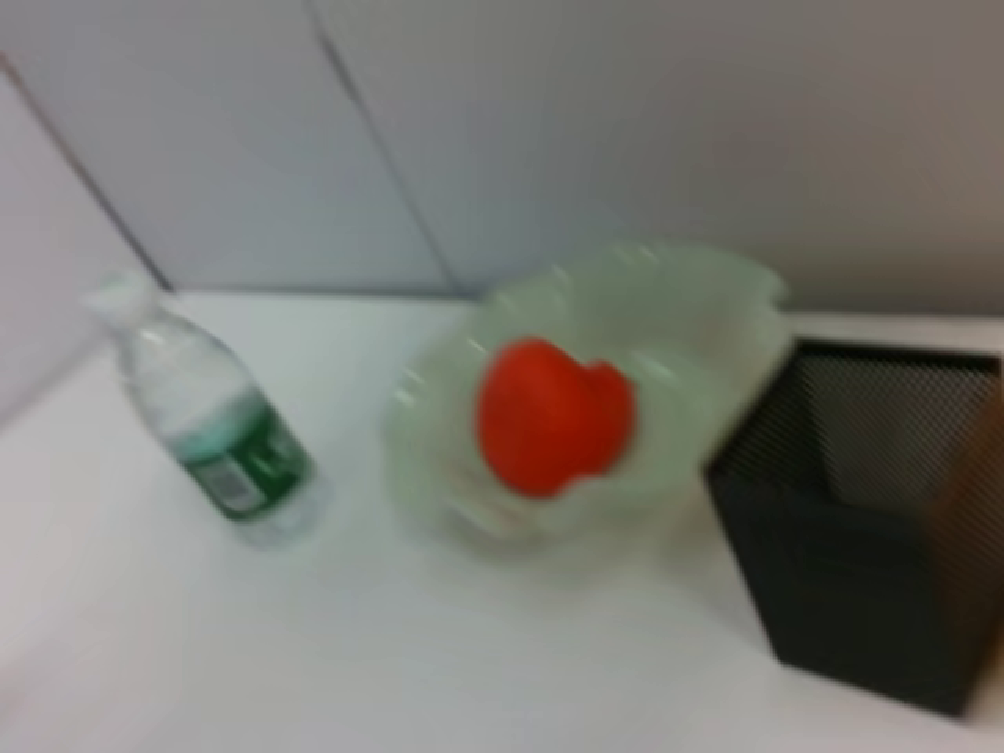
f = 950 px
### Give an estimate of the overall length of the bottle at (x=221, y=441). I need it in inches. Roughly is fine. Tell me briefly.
About 7 inches, I think.

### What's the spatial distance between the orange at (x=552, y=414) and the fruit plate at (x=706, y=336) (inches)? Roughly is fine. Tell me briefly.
Just about 4 inches.

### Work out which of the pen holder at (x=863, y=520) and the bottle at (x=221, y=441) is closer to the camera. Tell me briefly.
The pen holder, by the look of it.

